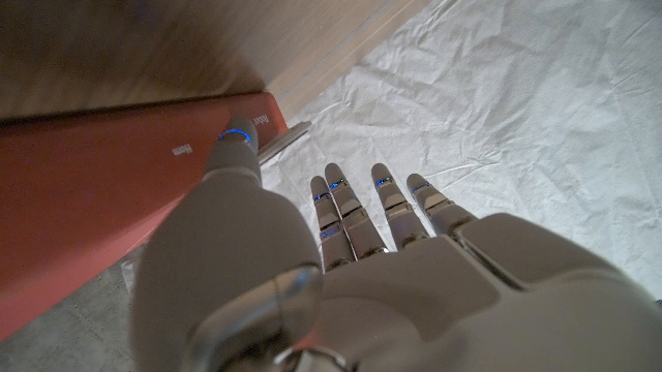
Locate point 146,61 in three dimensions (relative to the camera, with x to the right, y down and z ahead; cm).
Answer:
(-6.5, -4.4, 8.0)

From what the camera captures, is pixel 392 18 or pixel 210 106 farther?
pixel 392 18

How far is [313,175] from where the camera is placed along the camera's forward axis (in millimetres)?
602

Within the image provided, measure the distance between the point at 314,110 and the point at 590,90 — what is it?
53.9cm

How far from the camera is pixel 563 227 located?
0.533 metres

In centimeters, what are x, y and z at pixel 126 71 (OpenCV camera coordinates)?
(-7.0, -3.9, 7.8)

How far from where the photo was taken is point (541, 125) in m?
0.466

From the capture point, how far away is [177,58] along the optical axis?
9.0 centimetres

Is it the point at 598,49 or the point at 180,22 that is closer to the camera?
the point at 180,22

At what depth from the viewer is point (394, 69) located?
488mm

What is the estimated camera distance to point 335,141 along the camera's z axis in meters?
0.561

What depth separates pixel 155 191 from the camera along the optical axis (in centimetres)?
9.7

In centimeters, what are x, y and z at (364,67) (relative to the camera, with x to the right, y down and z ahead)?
(7.1, -25.9, 49.7)

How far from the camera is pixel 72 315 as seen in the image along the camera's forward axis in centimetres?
72.0

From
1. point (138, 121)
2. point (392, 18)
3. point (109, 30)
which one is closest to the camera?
point (109, 30)

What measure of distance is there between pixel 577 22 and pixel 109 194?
66.6cm

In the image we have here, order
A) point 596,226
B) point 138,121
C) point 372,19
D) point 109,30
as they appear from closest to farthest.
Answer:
point 109,30 → point 138,121 → point 372,19 → point 596,226

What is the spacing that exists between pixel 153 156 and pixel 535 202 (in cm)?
68.9

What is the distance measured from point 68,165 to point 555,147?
0.687 m

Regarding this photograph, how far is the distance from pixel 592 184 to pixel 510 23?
14.24 inches

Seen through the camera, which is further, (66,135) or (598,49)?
(598,49)

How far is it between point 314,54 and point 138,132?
6.49 inches

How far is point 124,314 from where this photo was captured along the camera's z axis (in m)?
0.785
